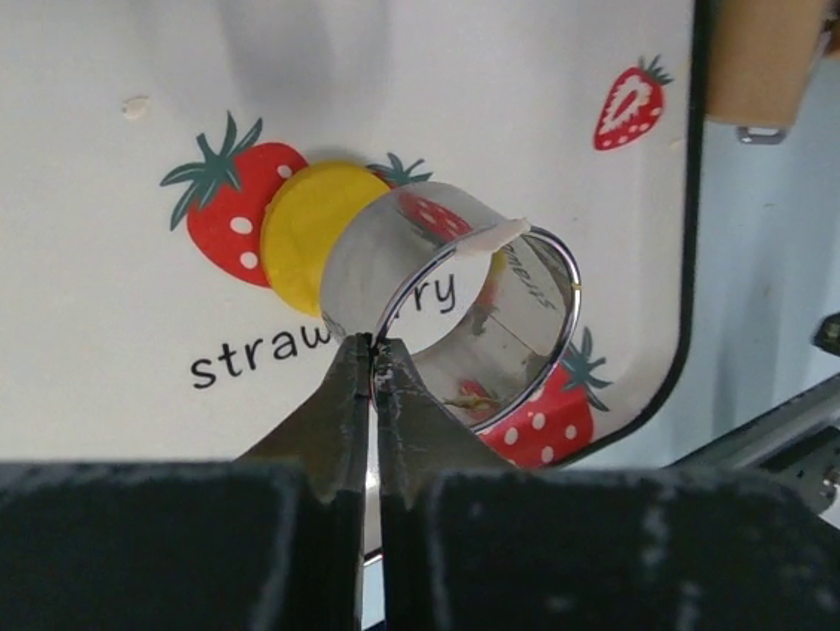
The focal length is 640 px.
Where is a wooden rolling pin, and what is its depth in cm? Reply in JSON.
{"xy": [776, 21], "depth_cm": 25.7}
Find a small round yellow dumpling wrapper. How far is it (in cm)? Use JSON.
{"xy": [321, 222], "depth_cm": 22.1}
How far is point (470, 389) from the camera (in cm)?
17.1
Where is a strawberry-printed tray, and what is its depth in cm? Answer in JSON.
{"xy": [46, 66], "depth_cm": 17.5}
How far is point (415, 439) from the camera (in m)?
0.087
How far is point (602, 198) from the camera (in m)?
0.283
